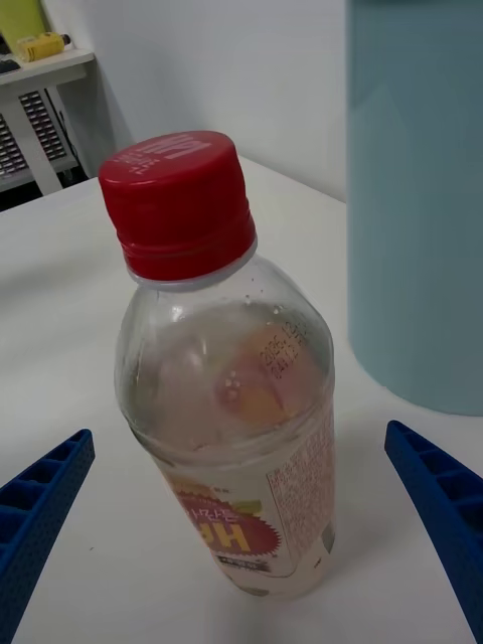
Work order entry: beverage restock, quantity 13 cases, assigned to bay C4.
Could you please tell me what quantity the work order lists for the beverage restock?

The work order lists a quantity of 13 cases.

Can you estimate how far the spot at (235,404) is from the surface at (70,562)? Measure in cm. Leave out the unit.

19.7

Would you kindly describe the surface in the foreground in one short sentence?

It is a smooth, plain white surface, like a tabletop.

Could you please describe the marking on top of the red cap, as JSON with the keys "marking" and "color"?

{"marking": "printed lettering", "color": "white"}

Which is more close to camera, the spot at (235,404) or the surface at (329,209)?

spot at (235,404)

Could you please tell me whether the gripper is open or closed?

It is open.

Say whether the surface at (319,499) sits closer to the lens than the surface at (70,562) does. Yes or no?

yes

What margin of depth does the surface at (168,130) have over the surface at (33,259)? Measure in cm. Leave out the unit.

42.0

